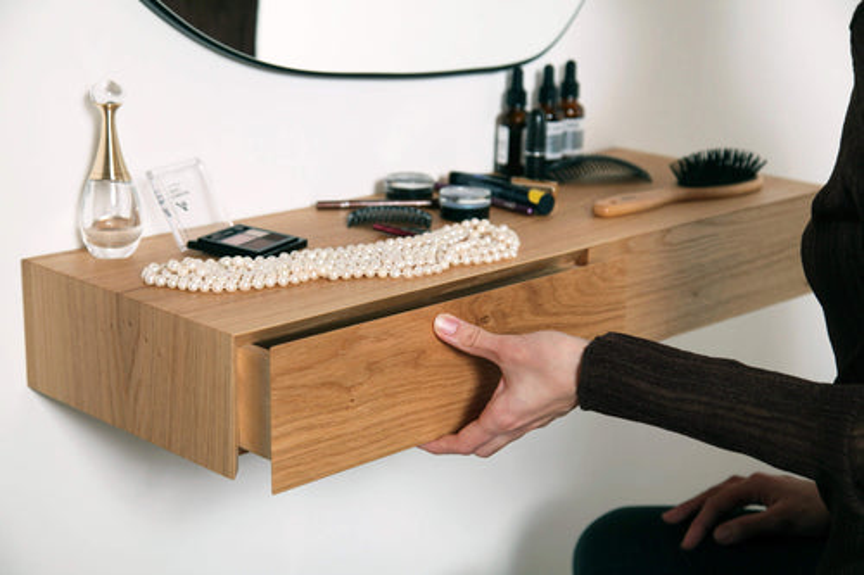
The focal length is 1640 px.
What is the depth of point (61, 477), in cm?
138.0
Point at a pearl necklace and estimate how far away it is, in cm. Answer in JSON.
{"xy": [343, 261], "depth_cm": 130.3}
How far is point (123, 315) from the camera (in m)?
1.243
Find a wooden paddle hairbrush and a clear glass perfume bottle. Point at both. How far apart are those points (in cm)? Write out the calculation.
Wooden paddle hairbrush: at (693, 182), depth ≈ 159.8 cm
Clear glass perfume bottle: at (109, 187), depth ≈ 131.4 cm
Offset across the image ≈ 51.5 cm
Depth offset = 159.8 - 131.4 = 28.4 cm
Straight-line distance = sqrt(offset across the image^2 + depth offset^2) = sqrt(51.5^2 + 28.4^2) = 58.8 cm
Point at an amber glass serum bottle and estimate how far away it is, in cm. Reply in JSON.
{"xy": [512, 130], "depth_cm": 164.1}
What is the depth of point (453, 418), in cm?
129.9
